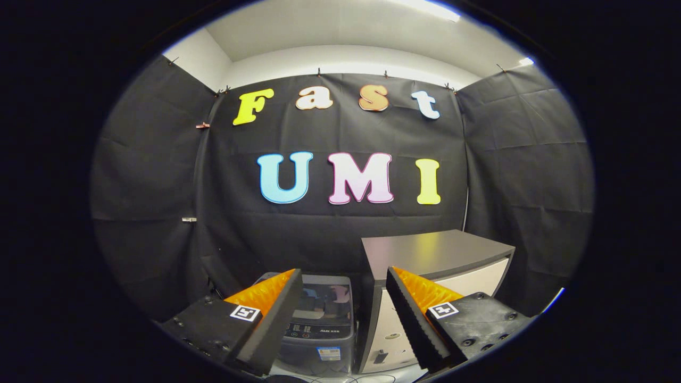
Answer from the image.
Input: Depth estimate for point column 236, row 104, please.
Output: 91.1 centimetres
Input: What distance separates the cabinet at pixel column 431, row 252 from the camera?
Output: 38.6 centimetres
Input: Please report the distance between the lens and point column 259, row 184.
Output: 90.7 centimetres
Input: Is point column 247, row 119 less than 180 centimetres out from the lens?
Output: yes
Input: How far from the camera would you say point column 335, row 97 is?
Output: 93.7 centimetres
